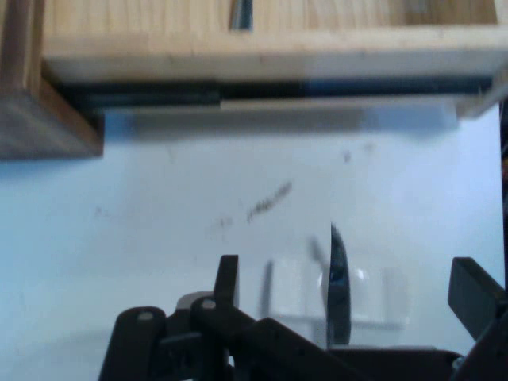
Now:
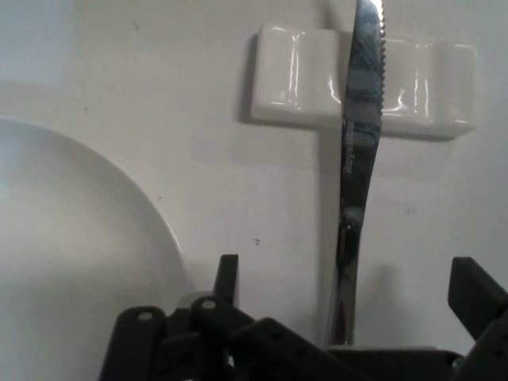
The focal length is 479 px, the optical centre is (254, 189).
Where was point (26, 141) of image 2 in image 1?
hidden
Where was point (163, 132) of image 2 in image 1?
hidden
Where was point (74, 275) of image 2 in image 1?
out of view
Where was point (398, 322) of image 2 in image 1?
out of view
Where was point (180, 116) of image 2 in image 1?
hidden
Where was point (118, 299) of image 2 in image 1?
out of view
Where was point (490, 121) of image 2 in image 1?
[424, 314]
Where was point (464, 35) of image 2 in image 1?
[403, 257]
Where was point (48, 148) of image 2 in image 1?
hidden
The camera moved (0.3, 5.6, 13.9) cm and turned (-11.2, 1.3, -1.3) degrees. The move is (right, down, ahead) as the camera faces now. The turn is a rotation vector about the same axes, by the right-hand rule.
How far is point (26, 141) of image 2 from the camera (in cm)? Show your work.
In image 1: hidden, so can't triangulate
Depth: about 20.2 cm
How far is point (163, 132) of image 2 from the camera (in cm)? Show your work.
In image 1: hidden, so can't triangulate
Depth: about 22.5 cm
